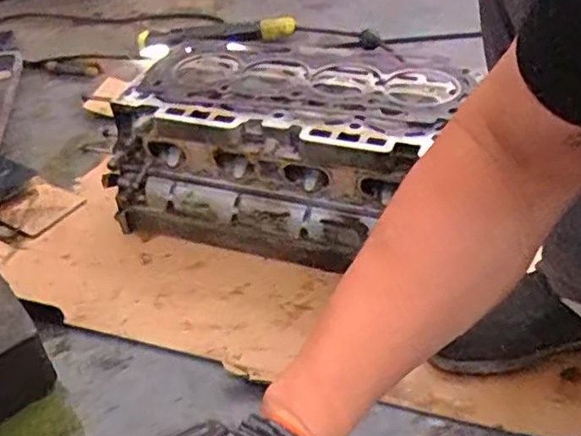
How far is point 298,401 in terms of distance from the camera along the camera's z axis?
0.398 m

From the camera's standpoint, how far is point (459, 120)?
0.419m

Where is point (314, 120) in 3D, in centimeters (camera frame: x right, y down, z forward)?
(2.8, -11.3, 77.1)

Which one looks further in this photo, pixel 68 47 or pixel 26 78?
pixel 68 47

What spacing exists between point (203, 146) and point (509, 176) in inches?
18.18

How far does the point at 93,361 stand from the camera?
73.9 centimetres

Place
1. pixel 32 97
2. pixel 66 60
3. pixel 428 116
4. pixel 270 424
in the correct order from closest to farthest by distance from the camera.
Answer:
pixel 270 424 < pixel 428 116 < pixel 32 97 < pixel 66 60

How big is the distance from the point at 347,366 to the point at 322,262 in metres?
0.415

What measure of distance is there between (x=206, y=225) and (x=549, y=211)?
1.722 ft

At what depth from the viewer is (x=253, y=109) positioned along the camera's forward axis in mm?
793

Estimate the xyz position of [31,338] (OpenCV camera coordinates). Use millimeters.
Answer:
(-261, 121, 660)

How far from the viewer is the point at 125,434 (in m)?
0.676

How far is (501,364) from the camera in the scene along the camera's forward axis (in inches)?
26.65

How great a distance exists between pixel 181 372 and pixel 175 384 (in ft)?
0.053

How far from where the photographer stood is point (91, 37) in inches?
57.18

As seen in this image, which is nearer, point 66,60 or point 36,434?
point 36,434

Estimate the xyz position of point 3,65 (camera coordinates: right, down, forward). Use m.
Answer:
(-0.578, -0.307, 1.325)

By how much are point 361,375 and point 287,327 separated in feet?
1.170

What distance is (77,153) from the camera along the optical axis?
3.557 ft

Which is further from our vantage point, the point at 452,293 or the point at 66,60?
the point at 66,60

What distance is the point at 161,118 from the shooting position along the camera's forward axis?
793 mm

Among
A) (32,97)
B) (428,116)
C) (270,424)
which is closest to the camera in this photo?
(270,424)

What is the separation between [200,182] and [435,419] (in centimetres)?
40.7
